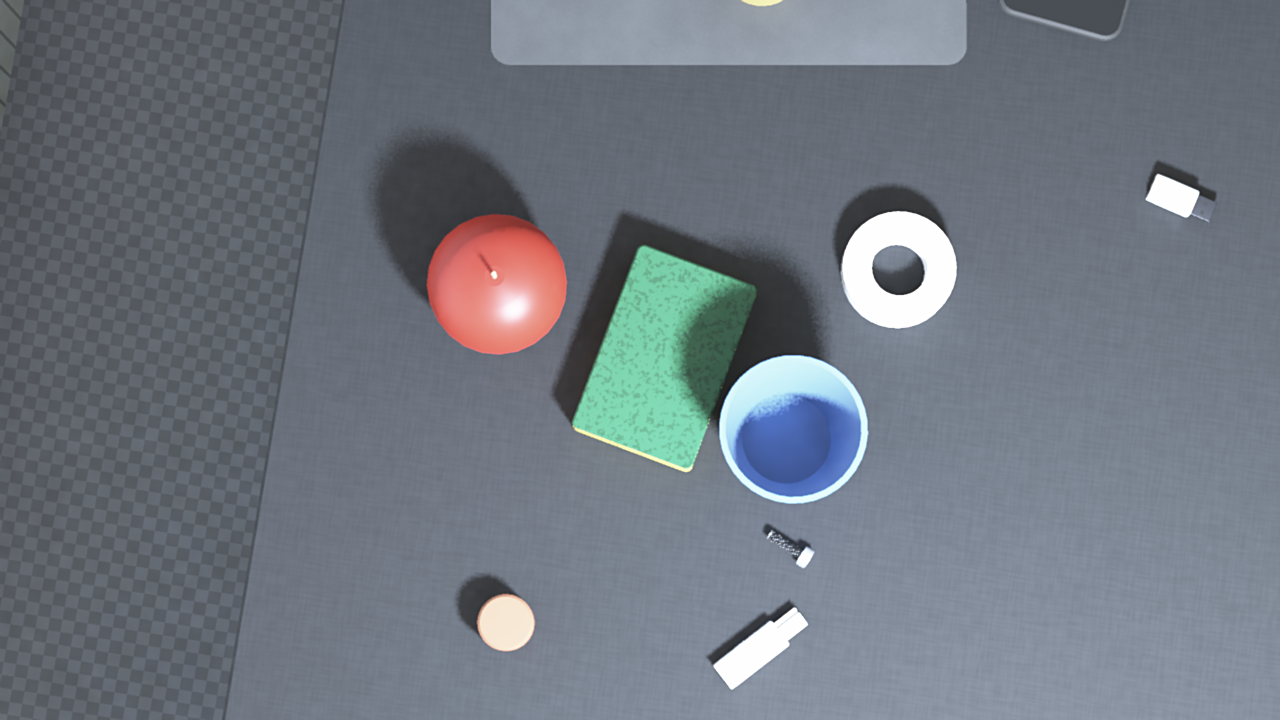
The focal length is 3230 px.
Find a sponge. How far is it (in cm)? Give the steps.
Location: (664, 358)
Edges: (629, 450), (699, 265)
Size in pixels = sqrt((699 - 629)^2 + (450 - 265)^2) = 198 px
True size ≈ 11.1 cm
Distance = focal length * true size / size in pixels = 3230 * 11.1 / 198 = 181.1 cm
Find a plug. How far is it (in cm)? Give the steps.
Location: (759, 648)
Edges: (722, 677), (801, 616)
Size in pixels = sqrt((801 - 722)^2 + (677 - 616)^2) = 100 px
True size ≈ 5.6 cm
Distance = focal length * true size / size in pixels = 3230 * 5.6 / 100 = 180.9 cm
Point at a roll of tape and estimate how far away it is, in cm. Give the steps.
Location: (918, 241)
Edges: (857, 310), (938, 229)
Size in pixels = sqrt((938 - 857)^2 + (310 - 229)^2) = 115 px
True size ≈ 6.5 cm
Distance = focal length * true size / size in pixels = 3230 * 6.5 / 115 = 182.6 cm
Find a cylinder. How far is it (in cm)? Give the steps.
Location: (505, 622)
Edges: (478, 623), (533, 623)
Size in pixels = 533 - 478 = 55 px
True size ≈ 3.0 cm
Distance = focal length * true size / size in pixels = 3230 * 3.0 / 55 = 176.2 cm
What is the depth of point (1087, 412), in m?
1.826
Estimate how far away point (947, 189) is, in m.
1.838
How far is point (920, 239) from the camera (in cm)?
181.6
